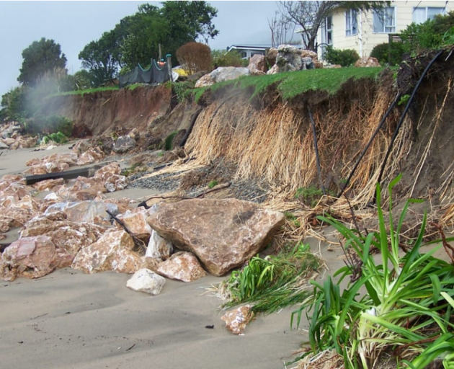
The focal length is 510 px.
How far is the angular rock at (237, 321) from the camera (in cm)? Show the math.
Opposite edges: (225, 326), (254, 314)
Real size ≈ 24.0 cm
Size in the image = √((254 - 225)² + (326 - 314)²) = 31 px
Distance = focal length × real size / size in the image = 510 × 24.0 / 31 = 394.8 cm
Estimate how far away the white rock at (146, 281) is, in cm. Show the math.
Opposite edges: (132, 275), (162, 289)
Real size ≈ 31.6 cm
Size in the image = √((162 - 132)² + (289 - 275)²) = 33 px
Distance = focal length × real size / size in the image = 510 × 31.6 / 33 = 488.4 cm
